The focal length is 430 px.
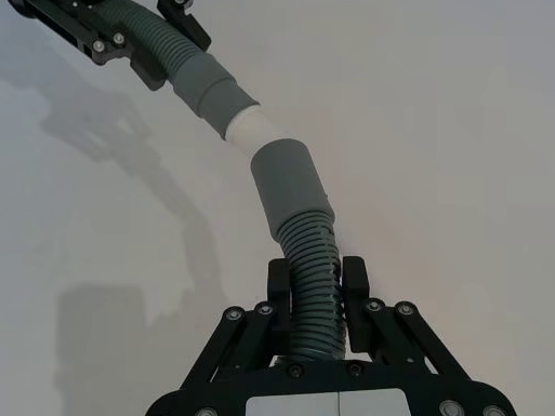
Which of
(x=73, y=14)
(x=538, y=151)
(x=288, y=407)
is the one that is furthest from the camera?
(x=538, y=151)

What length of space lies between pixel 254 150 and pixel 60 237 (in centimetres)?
17.8

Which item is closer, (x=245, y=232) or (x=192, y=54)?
(x=192, y=54)

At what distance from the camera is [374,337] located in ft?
0.468

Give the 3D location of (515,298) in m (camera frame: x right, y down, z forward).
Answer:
(0.195, 0.074, 0.333)

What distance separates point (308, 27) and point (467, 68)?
152mm

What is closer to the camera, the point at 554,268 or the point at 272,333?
the point at 272,333

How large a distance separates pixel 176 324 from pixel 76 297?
2.55 inches

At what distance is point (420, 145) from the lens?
1.219ft

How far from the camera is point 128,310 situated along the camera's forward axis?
0.281m

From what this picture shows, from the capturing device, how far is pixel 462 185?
361 millimetres

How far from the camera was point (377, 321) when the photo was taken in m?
0.141

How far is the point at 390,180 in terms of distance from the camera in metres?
0.359

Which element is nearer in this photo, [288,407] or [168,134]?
[288,407]

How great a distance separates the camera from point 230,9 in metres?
0.405

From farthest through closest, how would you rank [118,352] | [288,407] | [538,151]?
[538,151] → [118,352] → [288,407]

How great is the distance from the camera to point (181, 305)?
292 mm

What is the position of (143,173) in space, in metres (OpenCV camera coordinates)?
(-0.099, -0.026, 0.323)

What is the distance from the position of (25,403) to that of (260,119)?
193 millimetres

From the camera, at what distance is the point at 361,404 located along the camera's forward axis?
10.7 cm

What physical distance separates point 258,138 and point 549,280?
28.8 centimetres

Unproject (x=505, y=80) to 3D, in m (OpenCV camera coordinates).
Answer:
(0.209, -0.117, 0.382)

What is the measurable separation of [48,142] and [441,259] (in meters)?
0.316
